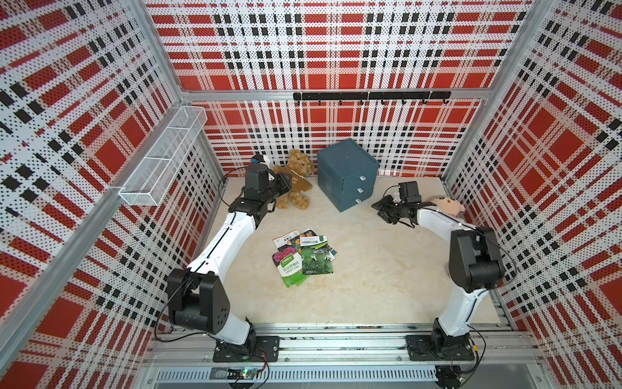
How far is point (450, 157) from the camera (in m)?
1.190
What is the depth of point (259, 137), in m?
1.102
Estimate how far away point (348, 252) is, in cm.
97.4
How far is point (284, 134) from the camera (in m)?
1.091
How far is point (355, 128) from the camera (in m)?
1.073
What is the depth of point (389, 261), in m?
0.950
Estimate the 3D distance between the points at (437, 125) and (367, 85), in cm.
38.0
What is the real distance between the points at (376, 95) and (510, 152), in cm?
52.9
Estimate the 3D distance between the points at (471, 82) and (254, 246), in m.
1.070
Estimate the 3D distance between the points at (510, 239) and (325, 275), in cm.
68.7
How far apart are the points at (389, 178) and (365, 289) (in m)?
0.615
